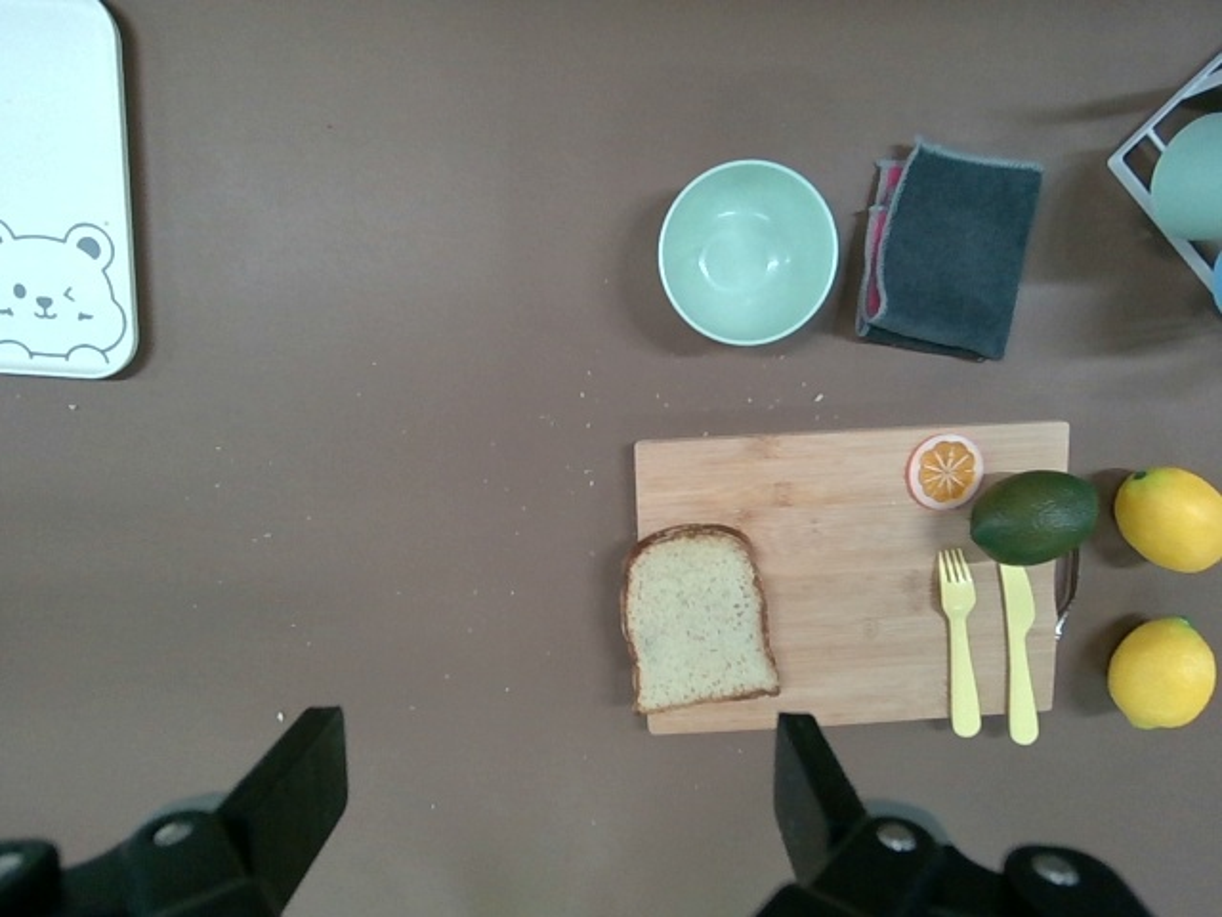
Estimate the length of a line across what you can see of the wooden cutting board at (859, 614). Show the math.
Actual span ≈ 23.5 cm
Edges: (850, 432), (865, 721)
Span in pixels = √((865 - 850)² + (721 - 432)²) = 289 px
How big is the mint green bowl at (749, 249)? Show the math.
Actual span ≈ 12.0 cm
Edges: (748, 161), (748, 344)
Span in pixels = 344 - 161 = 183 px
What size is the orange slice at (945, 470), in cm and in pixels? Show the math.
Actual span ≈ 5.7 cm
Edges: (945, 434), (945, 509)
Span in pixels = 509 - 434 = 75 px
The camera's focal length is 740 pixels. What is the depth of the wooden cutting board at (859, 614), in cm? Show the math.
Distance = focal length · actual span / span in pixels = 740 · 23.5 / 289 = 60.2 cm
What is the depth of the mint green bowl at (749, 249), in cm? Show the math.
Distance = focal length · actual span / span in pixels = 740 · 12.0 / 183 = 48.5 cm
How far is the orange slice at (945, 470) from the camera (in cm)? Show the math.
Distance = focal length · actual span / span in pixels = 740 · 5.7 / 75 = 56.2 cm
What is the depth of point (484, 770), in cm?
60.9
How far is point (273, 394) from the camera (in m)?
0.56
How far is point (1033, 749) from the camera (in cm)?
60.9
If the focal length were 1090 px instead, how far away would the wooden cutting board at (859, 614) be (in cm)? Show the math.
Distance = focal length · actual span / span in pixels = 1090 · 23.5 / 289 = 88.6 cm
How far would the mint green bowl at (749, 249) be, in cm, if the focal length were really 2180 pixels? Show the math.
Distance = focal length · actual span / span in pixels = 2180 · 12.0 / 183 = 143.0 cm
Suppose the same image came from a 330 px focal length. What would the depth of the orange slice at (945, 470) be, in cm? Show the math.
Distance = focal length · actual span / span in pixels = 330 · 5.7 / 75 = 25.1 cm
